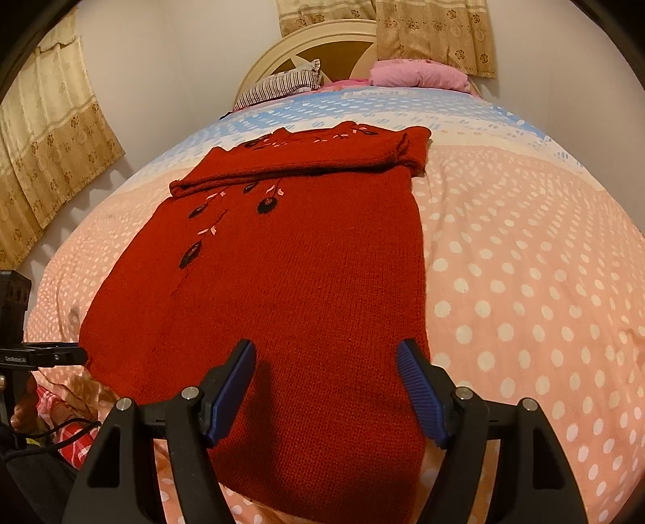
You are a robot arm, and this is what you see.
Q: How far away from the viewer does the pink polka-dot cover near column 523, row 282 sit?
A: The camera sees the pink polka-dot cover near column 523, row 282 at a depth of 122 mm.
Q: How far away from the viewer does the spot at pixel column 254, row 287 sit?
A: The camera sees the spot at pixel column 254, row 287 at a depth of 158 mm.
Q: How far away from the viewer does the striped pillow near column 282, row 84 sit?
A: The camera sees the striped pillow near column 282, row 84 at a depth of 1268 mm.
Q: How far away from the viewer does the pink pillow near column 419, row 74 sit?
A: The camera sees the pink pillow near column 419, row 74 at a depth of 877 mm.
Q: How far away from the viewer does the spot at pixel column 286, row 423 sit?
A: The camera sees the spot at pixel column 286, row 423 at a depth of 100 mm.
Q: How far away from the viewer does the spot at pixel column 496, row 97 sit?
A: The camera sees the spot at pixel column 496, row 97 at a depth of 1105 mm.
